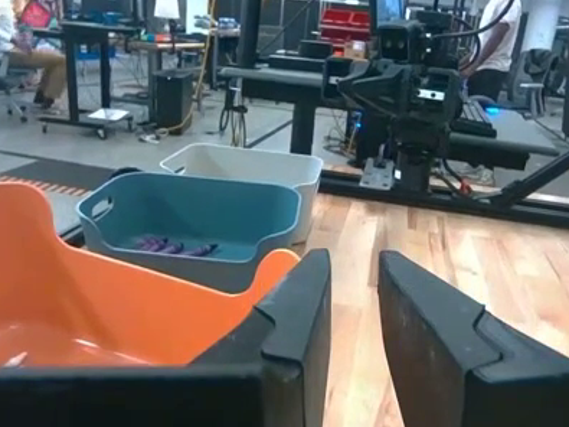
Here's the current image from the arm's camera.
If the end effector wanted to touch the orange bin near (10, 292), how should it shift along each of its own axes? Answer in a sentence. Answer: For the jaws to reach the orange bin near (10, 292), they need to travel 24.5 cm left, 14.2 cm down and 21.2 cm forward.
lateral delta fingertips to the teal bin near (238, 215)
Answer in a sentence. Answer: The left/right displacement of the teal bin near (238, 215) relative to the tool tip is 9.9 cm left.
From the tips of the fingers, how far forward along the approach axis is the teal bin near (238, 215)? Answer in a sentence. Answer: To be level with the teal bin near (238, 215), the gripper must still advance 39.9 cm.
